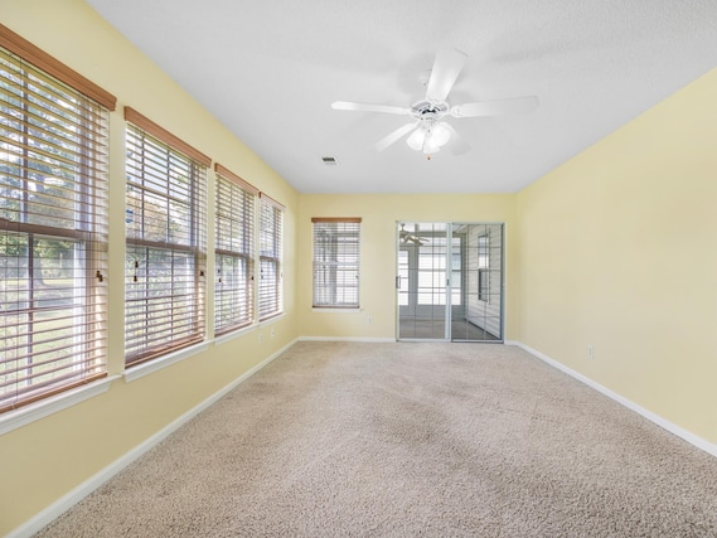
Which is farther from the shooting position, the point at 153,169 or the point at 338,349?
the point at 338,349

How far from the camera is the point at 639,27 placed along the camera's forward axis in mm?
1542

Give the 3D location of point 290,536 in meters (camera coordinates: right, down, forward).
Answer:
(-0.30, 1.20, 1.35)

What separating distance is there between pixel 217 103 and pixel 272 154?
3.34 ft

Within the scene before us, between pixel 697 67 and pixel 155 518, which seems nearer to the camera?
pixel 155 518

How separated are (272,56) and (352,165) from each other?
6.29 feet

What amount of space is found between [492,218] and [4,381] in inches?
211

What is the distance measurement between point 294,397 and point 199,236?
169 centimetres

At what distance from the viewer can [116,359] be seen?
180cm

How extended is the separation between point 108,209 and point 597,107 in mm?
3536

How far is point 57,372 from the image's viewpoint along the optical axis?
1537mm

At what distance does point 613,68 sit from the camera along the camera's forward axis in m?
1.86

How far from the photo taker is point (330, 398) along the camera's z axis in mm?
2819

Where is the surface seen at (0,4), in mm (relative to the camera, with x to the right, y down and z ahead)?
(-1464, -1089, 1298)

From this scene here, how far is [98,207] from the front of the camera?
5.59 ft

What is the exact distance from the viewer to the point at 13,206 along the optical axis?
4.41 ft

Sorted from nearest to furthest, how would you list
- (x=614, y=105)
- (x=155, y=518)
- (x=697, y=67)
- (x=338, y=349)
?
(x=155, y=518) → (x=697, y=67) → (x=614, y=105) → (x=338, y=349)

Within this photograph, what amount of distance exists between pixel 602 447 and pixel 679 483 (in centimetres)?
38

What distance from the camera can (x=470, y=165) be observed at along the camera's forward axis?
11.9 ft

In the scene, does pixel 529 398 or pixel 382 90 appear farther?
pixel 529 398

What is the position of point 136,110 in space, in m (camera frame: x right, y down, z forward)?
(-1.38, -1.00, 1.94)

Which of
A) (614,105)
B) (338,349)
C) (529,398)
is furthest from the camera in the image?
(338,349)

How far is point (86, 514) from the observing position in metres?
1.50
